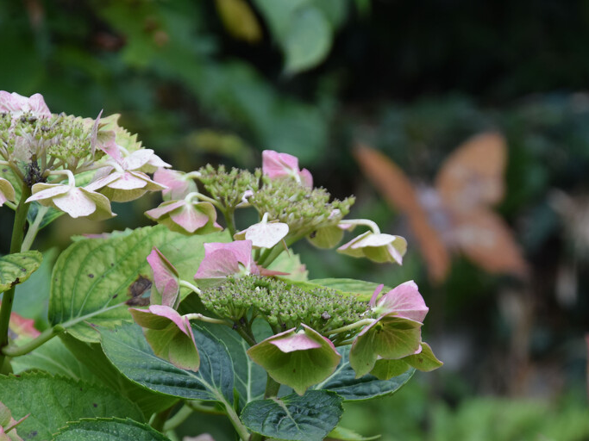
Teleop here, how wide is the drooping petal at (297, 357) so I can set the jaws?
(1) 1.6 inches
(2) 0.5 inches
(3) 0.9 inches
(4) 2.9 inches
1
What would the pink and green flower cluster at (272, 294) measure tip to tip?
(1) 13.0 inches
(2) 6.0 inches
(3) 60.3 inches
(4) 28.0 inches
2
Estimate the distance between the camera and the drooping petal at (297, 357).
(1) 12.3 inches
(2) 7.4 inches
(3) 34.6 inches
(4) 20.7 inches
4
